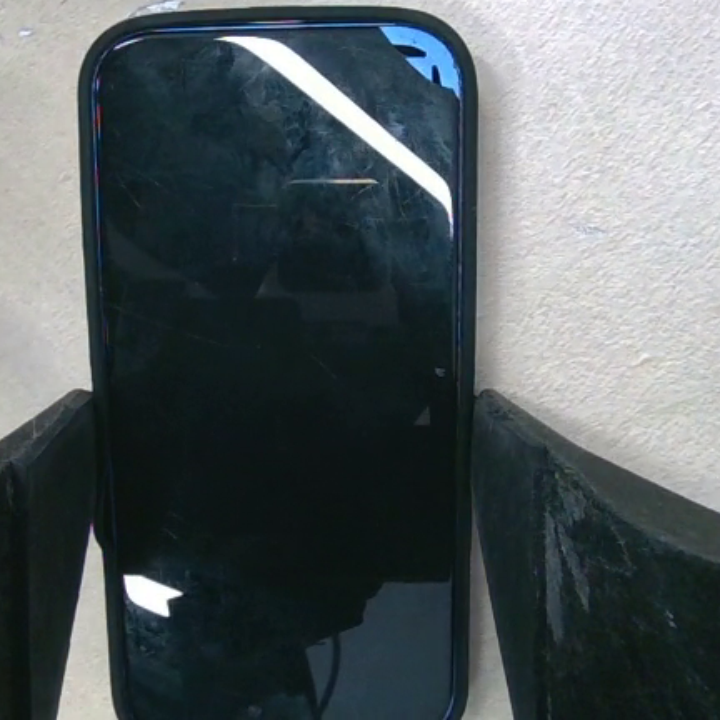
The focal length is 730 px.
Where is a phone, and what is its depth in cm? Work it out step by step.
Location: (277, 120)
Edges: (92, 364), (472, 364)
Apparent size = 472 - 92 = 380 px
Actual size ≈ 7.4 cm
Depth = focal length × actual size / apparent size = 730 × 7.4 / 380 = 14.2 cm
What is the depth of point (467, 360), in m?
0.139
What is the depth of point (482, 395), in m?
0.141
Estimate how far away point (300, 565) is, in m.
0.146
